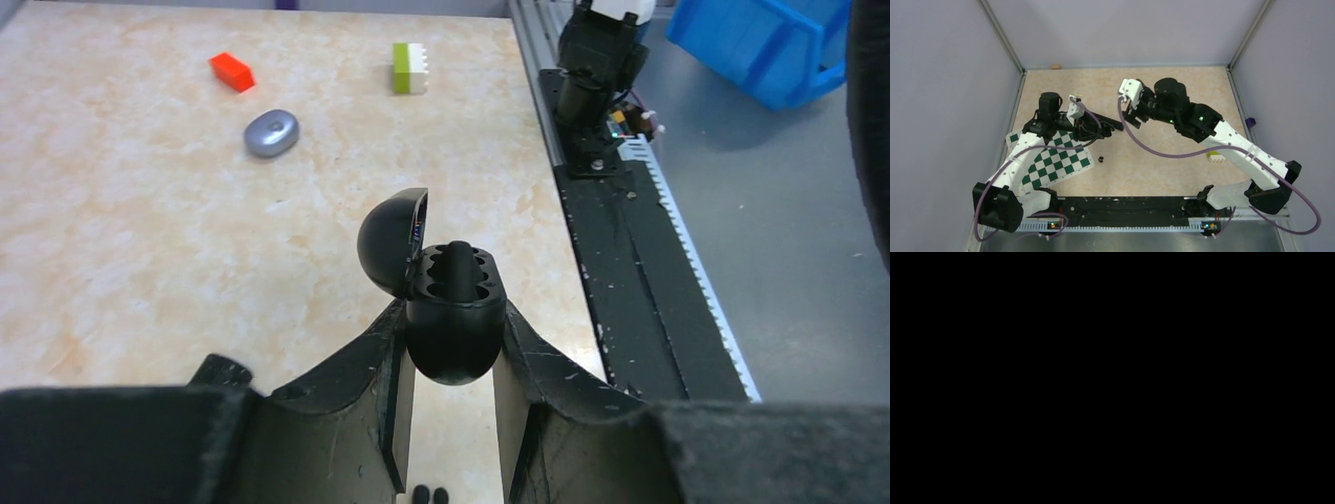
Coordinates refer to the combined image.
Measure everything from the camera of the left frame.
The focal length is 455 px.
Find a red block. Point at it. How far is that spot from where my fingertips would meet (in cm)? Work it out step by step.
Where the fingertips would meet: pixel (451, 311), depth ≈ 14.9 cm
Red block: pixel (231, 72), depth ≈ 55.5 cm
Ahead = object depth − fingertip depth = 55.5 − 14.9 = 40.6 cm
Right of the fingertips ≈ -27.2 cm
Down from the fingertips ≈ -24.1 cm
Distance = √(ahead² + right² + down²) = √(40.6² + (-27.2)² + (-24.1)²) = 54.5 cm
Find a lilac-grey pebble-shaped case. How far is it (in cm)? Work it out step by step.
Position in the image: (272, 132)
Edges: (248, 150), (295, 118)
Size in the image = √((295 − 248)² + (150 − 118)²) = 57 px
Actual size ≈ 6.2 cm
Distance = focal length × actual size ÷ size in the image = 455 × 6.2 ÷ 57 = 49.5 cm
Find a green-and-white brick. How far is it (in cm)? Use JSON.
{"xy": [410, 68], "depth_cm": 57.0}
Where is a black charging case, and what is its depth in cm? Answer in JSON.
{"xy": [451, 348], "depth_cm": 10.0}
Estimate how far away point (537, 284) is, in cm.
44.4
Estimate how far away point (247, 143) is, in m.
0.497
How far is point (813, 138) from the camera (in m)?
0.597
